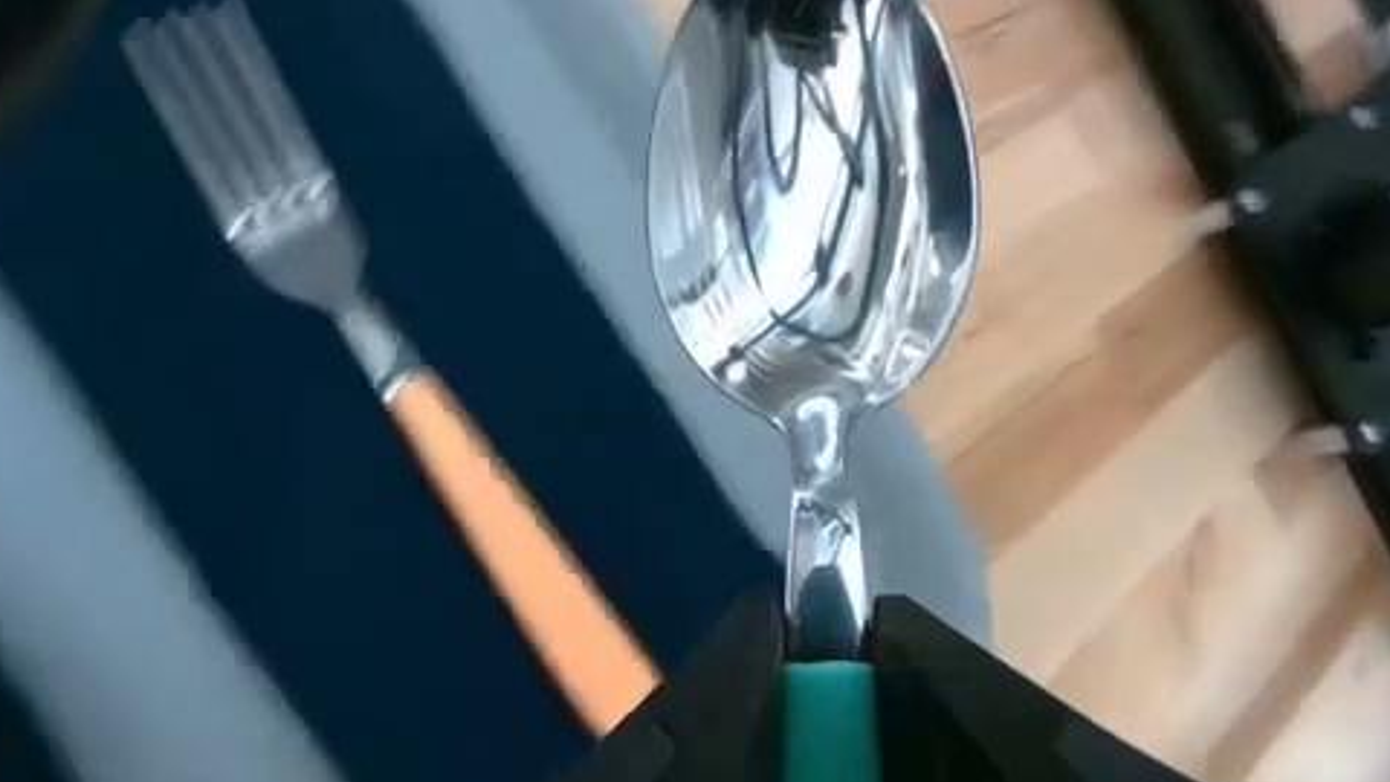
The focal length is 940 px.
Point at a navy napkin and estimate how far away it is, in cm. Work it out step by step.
Pixel: (244, 424)
Edge pixels: (152, 493), (545, 227)
Apparent span = sqrt((545 - 152)**2 + (493 - 227)**2) = 475 px
Actual span ~ 11.4 cm
Distance from the camera = focal length * actual span / apparent span = 940 * 11.4 / 475 = 22.6 cm
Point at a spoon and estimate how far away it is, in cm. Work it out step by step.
Pixel: (812, 149)
Edge pixels: (664, 304), (962, 304)
Apparent span = 962 - 664 = 298 px
Actual span ~ 3.7 cm
Distance from the camera = focal length * actual span / apparent span = 940 * 3.7 / 298 = 11.7 cm
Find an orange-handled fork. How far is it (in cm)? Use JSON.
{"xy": [201, 59], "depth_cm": 22.2}
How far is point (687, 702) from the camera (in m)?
0.077
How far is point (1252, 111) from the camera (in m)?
0.401
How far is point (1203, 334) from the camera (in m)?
0.386
